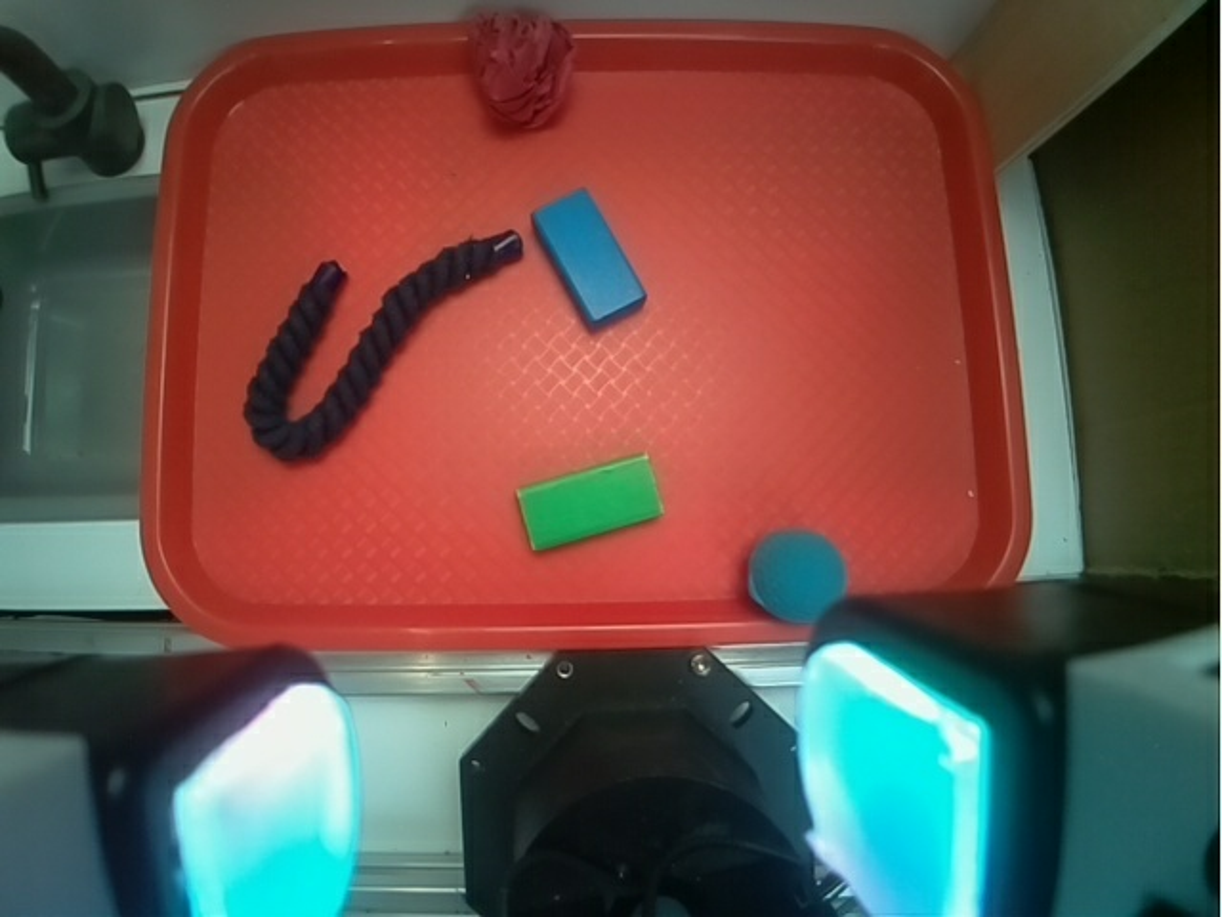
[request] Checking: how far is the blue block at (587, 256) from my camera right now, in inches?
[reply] About 12.0 inches
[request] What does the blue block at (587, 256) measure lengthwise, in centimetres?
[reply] About 6.6 centimetres
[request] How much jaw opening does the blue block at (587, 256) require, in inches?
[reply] About 1.3 inches
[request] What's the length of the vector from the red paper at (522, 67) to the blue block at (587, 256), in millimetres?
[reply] About 100 millimetres
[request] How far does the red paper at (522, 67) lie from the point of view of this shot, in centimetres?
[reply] About 30.2 centimetres
